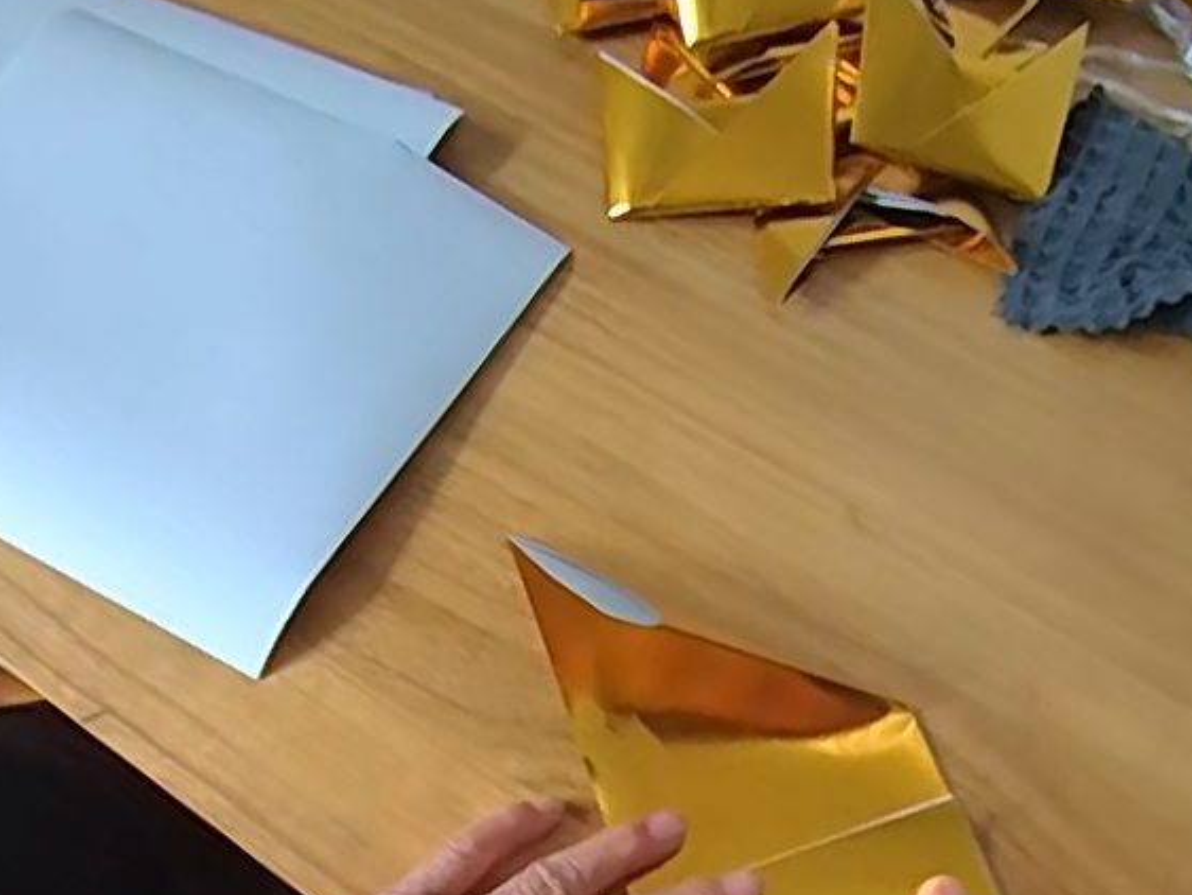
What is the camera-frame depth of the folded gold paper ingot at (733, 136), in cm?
51.5
